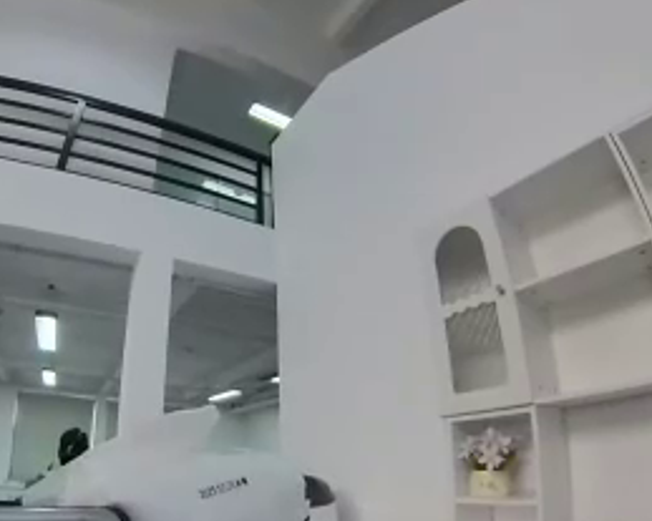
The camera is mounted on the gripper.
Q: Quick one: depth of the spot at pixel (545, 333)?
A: The distance from the camera to the spot at pixel (545, 333) is 115 centimetres.
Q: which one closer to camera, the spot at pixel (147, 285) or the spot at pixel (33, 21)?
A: Between the spot at pixel (147, 285) and the spot at pixel (33, 21), the one that comes first in depth is the spot at pixel (147, 285).
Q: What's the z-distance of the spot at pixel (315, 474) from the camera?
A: The estimated depth of the spot at pixel (315, 474) from the camera is 179 centimetres.
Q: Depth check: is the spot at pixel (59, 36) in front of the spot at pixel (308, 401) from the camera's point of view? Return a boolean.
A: False
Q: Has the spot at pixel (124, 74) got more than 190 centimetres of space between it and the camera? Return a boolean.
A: True
